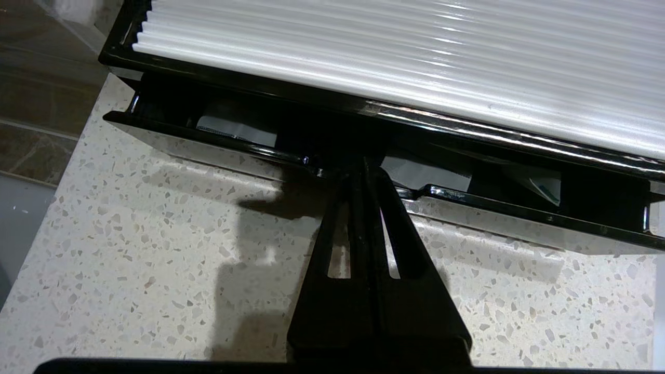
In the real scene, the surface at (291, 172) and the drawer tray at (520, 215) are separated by 89 millimeters, point to point.
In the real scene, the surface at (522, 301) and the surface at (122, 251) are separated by 206 millimeters, point to point.
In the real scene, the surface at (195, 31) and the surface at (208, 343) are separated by 141 millimeters, point to point.
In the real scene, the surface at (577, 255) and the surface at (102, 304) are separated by 244 millimeters, point to point.
